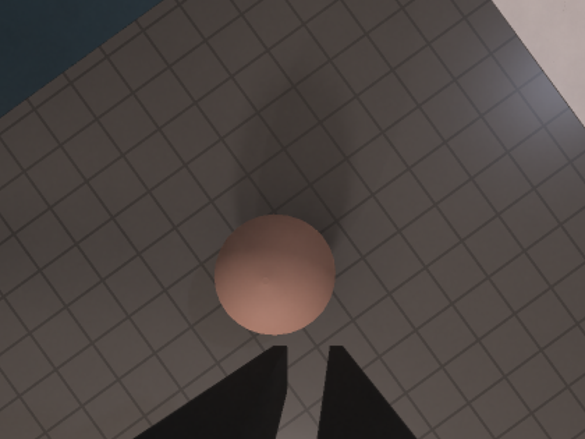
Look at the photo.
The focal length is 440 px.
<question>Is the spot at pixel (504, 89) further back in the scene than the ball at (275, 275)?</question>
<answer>Yes</answer>
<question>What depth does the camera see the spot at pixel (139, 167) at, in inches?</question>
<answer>12.4</answer>
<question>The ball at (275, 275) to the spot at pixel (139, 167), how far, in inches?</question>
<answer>5.5</answer>
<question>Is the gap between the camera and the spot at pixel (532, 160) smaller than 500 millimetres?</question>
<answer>Yes</answer>
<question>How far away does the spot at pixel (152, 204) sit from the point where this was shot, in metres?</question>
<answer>0.313</answer>
